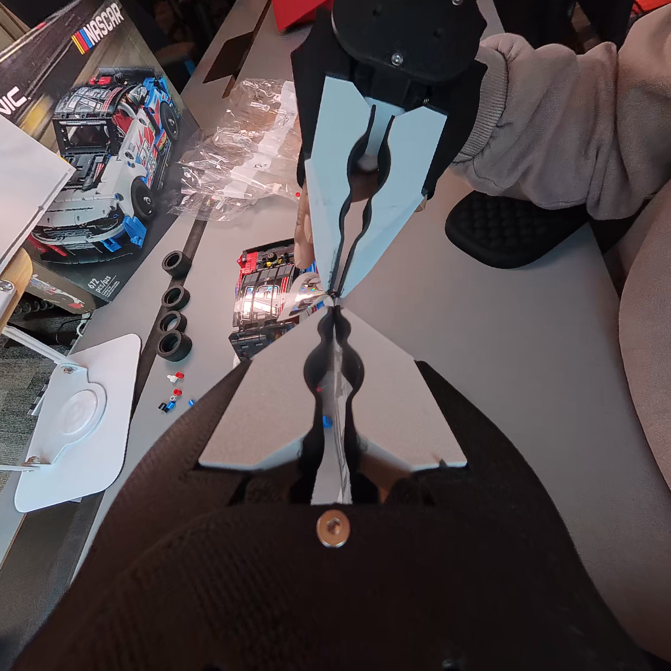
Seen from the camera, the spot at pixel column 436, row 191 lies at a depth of 0.42m.
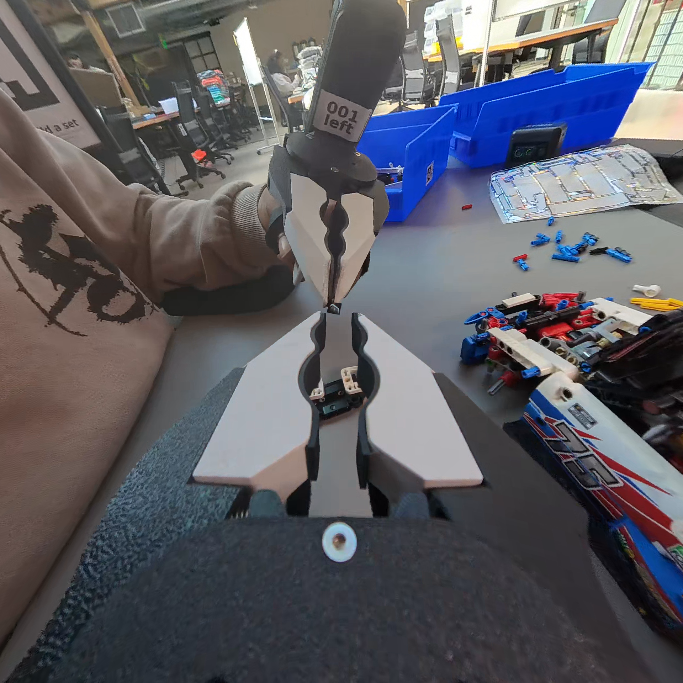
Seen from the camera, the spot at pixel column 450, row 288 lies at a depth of 0.31m.
